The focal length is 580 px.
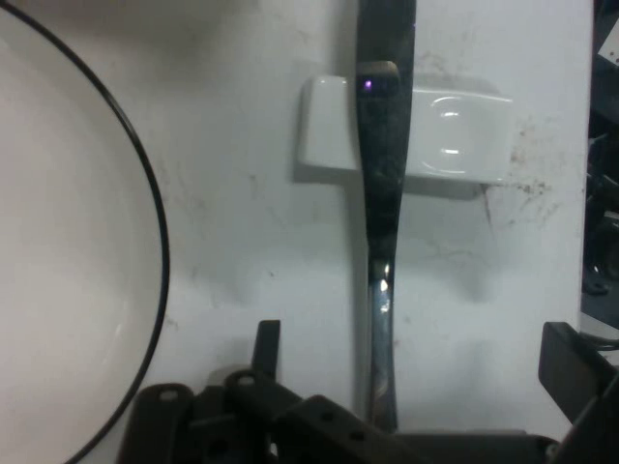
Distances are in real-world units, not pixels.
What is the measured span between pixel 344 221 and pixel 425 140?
41 mm

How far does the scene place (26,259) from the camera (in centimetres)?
20.9

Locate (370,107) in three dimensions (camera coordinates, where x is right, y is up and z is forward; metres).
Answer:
(0.020, 0.041, 0.192)

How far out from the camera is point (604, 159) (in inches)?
19.66

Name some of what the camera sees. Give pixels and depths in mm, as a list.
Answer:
- knife (384, 243): 208 mm

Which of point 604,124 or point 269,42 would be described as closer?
point 269,42

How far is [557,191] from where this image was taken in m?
0.213

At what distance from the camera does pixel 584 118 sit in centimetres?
21.0

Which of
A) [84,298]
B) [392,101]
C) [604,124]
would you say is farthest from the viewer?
[604,124]

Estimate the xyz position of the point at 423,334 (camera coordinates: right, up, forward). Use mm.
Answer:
(42, -39, 220)

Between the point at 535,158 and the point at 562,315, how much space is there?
60mm

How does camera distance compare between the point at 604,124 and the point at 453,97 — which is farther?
the point at 604,124

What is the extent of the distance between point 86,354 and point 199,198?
7.0 centimetres

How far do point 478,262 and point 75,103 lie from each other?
0.503ft

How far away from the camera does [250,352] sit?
0.218 m

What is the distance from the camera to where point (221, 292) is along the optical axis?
0.705 ft

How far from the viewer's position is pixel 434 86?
8.10 inches

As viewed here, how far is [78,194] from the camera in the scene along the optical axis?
0.207 meters
